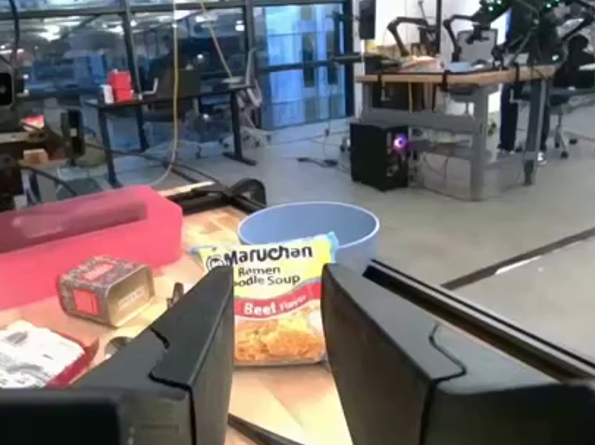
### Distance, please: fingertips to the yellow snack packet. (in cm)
30.0

